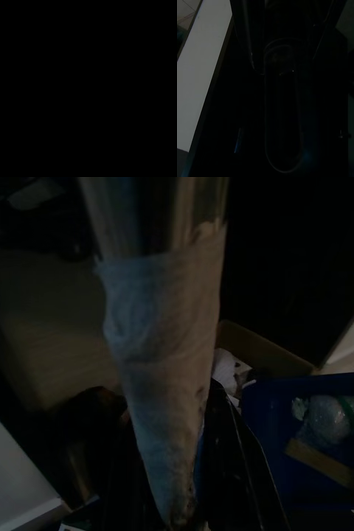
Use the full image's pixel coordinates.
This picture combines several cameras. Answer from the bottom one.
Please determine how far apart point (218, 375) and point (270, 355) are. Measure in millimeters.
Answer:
Around 169 millimeters, point to point.
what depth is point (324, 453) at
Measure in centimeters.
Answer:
That's 63 centimeters.
